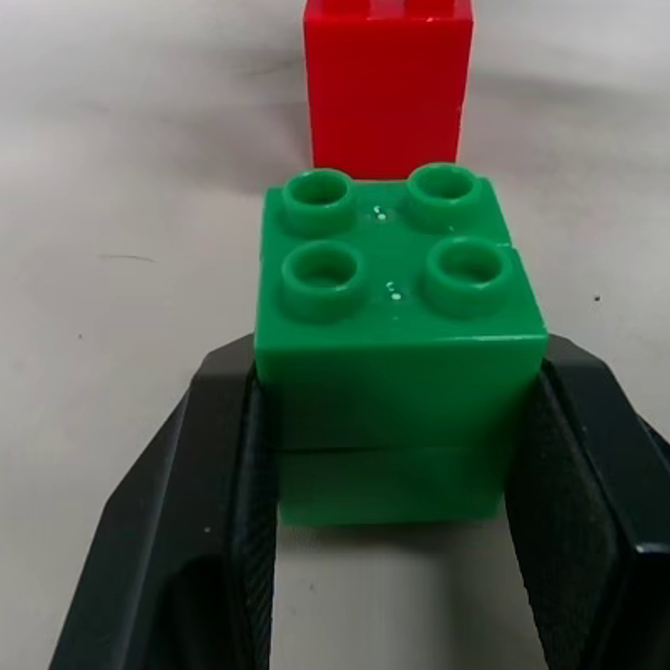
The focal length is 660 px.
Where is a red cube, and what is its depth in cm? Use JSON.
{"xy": [386, 14], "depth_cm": 11.6}
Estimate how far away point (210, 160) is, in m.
0.147
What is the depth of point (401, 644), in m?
0.083
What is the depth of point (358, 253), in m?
0.080
